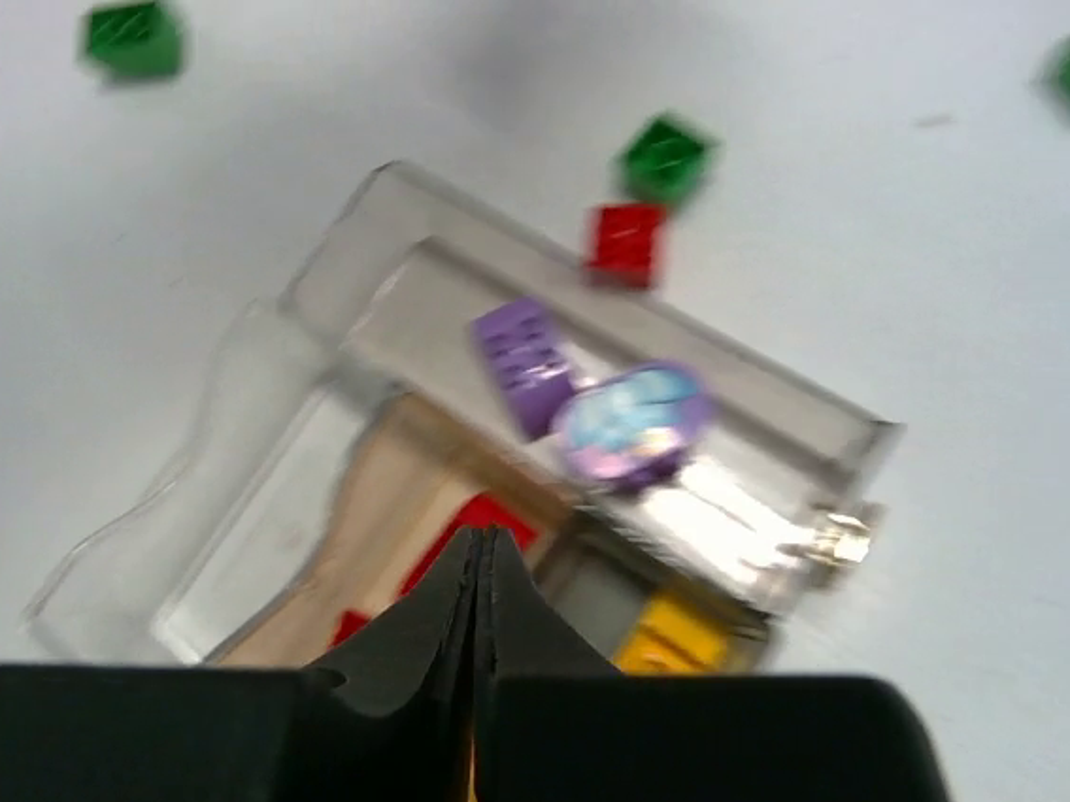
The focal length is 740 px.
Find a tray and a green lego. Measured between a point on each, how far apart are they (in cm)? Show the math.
Tray: at (336, 350), depth ≈ 35.9 cm
Green lego: at (131, 38), depth ≈ 40.0 cm
Gap in the image plane ≈ 21.6 cm
Depth gap = 40.0 - 35.9 = 4.1 cm
Total distance = sqrt(gap in the image plane^2 + depth gap^2) = sqrt(21.6^2 + 4.1^2) = 22.0 cm
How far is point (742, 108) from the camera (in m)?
0.35
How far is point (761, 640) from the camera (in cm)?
24.7
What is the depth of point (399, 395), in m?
0.28
